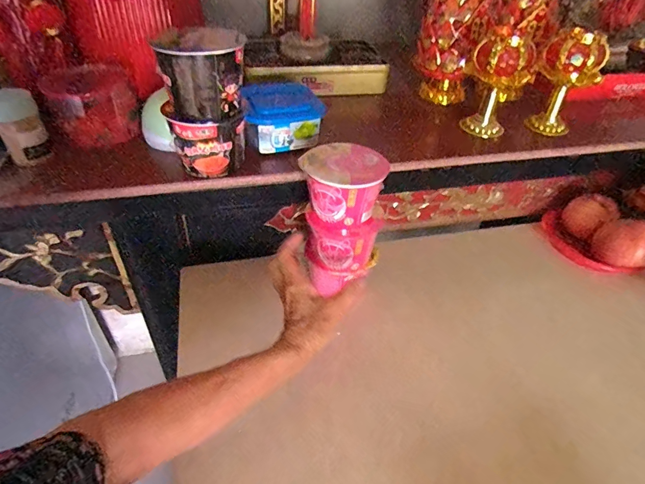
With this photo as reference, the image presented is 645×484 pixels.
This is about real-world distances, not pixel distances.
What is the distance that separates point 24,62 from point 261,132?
0.354 meters

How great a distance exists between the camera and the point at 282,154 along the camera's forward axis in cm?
55.6

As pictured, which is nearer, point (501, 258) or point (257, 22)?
point (501, 258)

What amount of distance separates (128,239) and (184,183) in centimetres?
13.8

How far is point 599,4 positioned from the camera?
3.069 feet

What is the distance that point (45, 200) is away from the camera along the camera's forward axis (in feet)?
1.549

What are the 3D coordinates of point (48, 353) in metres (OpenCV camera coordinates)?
(-0.778, 0.315, 1.154)

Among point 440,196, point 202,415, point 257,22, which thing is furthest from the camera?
point 257,22

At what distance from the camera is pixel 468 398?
0.475m

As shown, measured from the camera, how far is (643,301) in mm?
591

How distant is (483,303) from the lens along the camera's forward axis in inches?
24.24

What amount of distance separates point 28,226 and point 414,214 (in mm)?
551

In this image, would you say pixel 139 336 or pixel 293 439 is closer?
pixel 293 439

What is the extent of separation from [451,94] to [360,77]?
16.5 cm

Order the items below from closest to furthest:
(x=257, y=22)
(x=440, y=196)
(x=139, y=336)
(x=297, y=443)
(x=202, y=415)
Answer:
1. (x=202, y=415)
2. (x=297, y=443)
3. (x=440, y=196)
4. (x=257, y=22)
5. (x=139, y=336)

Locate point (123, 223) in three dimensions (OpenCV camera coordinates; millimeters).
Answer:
(-267, -25, 546)

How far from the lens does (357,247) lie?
1.614 feet

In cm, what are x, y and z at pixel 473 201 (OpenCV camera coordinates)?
(25.5, -6.8, 68.7)

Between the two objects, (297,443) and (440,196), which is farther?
(440,196)

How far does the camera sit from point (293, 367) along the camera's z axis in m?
0.403

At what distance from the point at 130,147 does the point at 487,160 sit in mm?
507

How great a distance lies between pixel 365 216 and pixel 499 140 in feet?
1.415

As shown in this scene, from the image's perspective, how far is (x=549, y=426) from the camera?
45.2cm
